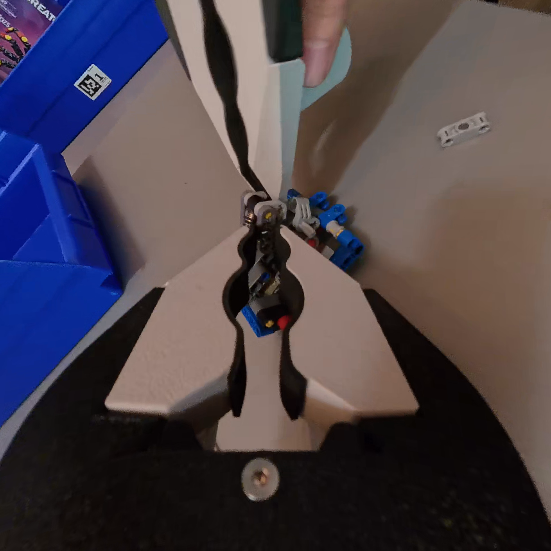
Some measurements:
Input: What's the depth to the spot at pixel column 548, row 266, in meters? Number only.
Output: 0.140
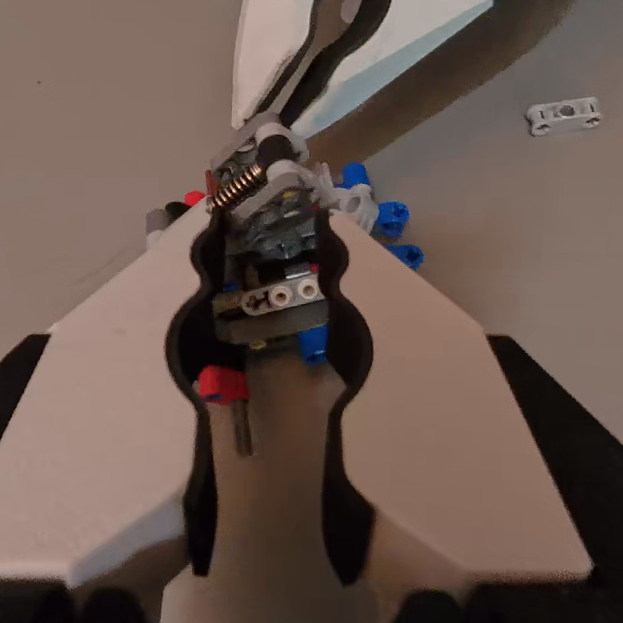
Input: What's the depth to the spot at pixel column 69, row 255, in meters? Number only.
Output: 0.210
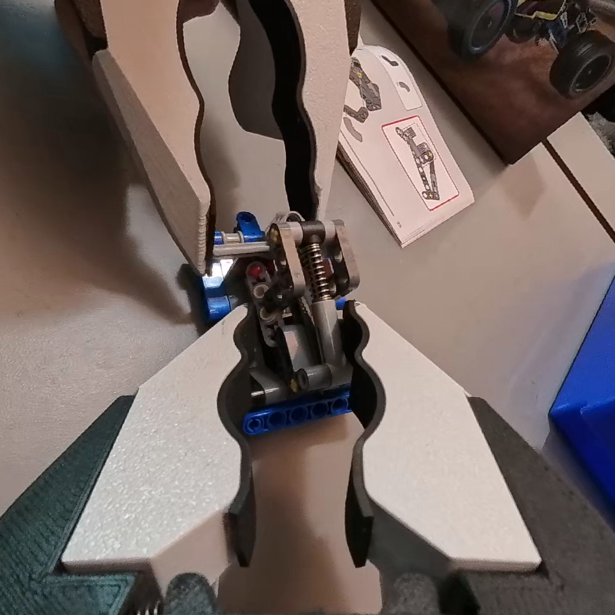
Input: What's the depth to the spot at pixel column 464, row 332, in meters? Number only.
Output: 0.243
